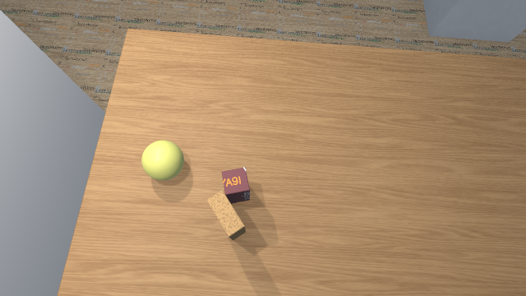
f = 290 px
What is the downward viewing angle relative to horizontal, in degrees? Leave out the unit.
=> 70
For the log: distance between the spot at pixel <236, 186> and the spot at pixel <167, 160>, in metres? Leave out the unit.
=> 0.12
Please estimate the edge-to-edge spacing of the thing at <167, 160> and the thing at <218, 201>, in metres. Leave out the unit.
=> 0.08
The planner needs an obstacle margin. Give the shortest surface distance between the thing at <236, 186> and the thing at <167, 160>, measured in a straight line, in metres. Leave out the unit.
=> 0.07
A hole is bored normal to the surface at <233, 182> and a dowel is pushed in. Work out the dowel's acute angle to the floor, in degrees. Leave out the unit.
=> 90
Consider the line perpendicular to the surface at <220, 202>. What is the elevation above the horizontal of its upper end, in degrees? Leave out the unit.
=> 90
